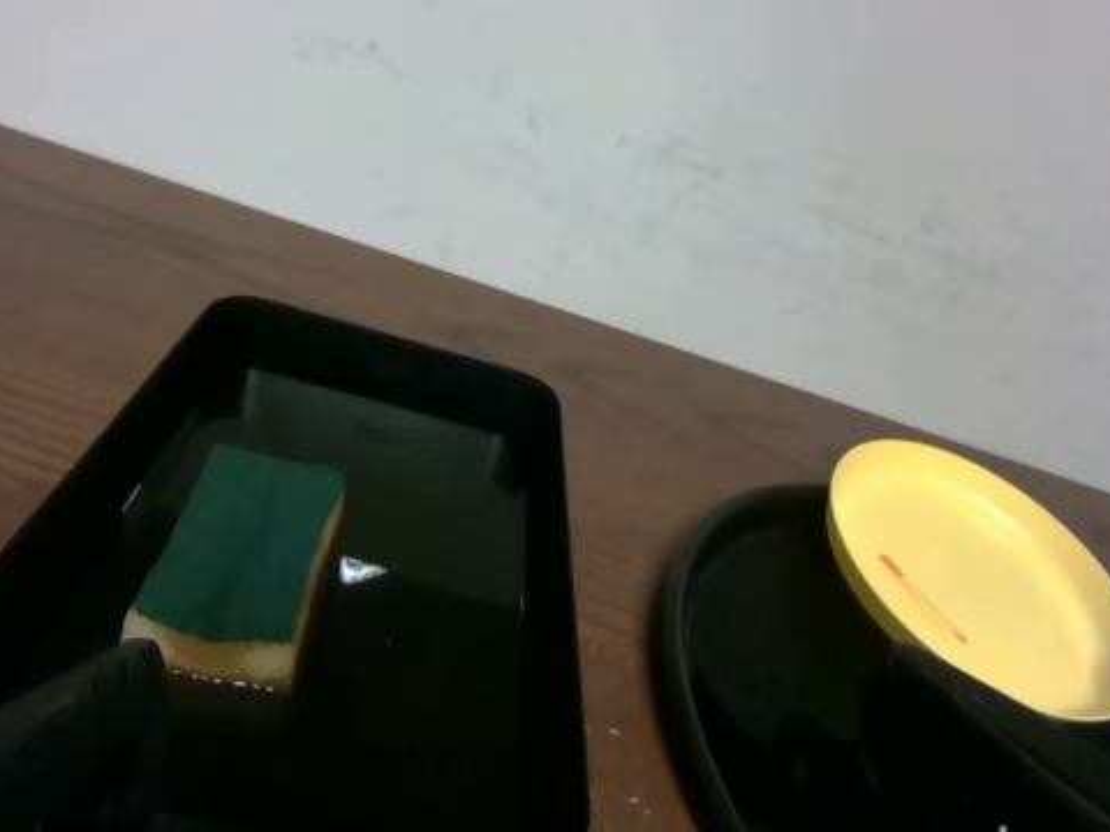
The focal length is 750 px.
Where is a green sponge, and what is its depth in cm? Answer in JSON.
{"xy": [223, 604], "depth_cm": 25.3}
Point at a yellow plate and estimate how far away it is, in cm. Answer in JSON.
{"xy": [979, 581], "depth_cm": 43.8}
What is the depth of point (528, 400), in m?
0.421
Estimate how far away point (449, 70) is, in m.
0.530
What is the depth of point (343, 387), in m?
0.421
